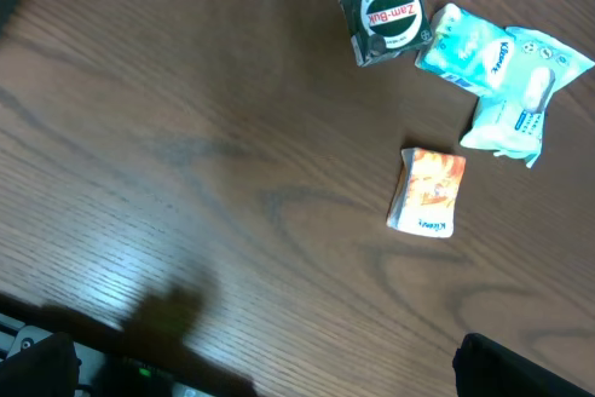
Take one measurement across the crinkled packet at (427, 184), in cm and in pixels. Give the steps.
Actual size ≈ 7.1 cm
Edge pixels: (418, 234), (434, 153)
Size in pixels = √((434 - 418)² + (234 - 153)²) = 83 px
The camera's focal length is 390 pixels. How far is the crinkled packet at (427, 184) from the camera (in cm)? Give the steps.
Depth = focal length × actual size / size in pixels = 390 × 7.1 / 83 = 33.4 cm
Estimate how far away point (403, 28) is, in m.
0.328
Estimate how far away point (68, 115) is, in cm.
31.6
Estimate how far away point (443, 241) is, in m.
0.380
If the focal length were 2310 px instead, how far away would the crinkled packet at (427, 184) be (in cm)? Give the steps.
Depth = focal length × actual size / size in pixels = 2310 × 7.1 / 83 = 197.6 cm
